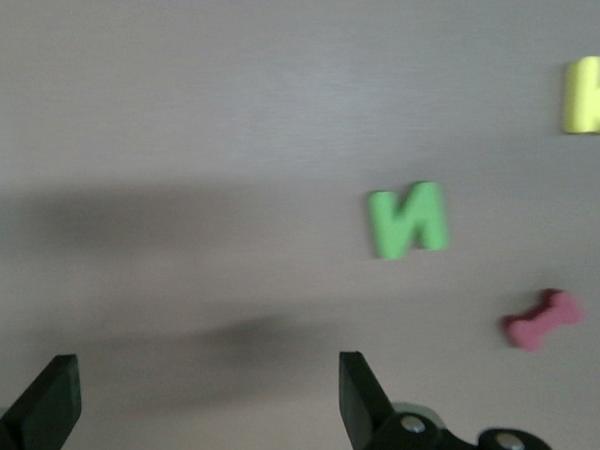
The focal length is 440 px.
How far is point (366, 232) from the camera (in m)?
0.204
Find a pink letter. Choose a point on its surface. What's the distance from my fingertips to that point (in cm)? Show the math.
Where the fingertips would meet: at (209, 360), depth ≈ 16.4 cm
Pink letter: at (543, 322), depth ≈ 20.4 cm
Forward = object depth − fingertip depth = 20.4 − 16.4 = 4.0 cm
Right of the fingertips ≈ 15.2 cm
Down from the fingertips ≈ -0.2 cm
Straight-line distance = √(forward² + right² + down²) = √(4.0² + 15.2² + (-0.2)²) = 15.7 cm
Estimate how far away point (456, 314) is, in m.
0.210
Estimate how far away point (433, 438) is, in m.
0.099
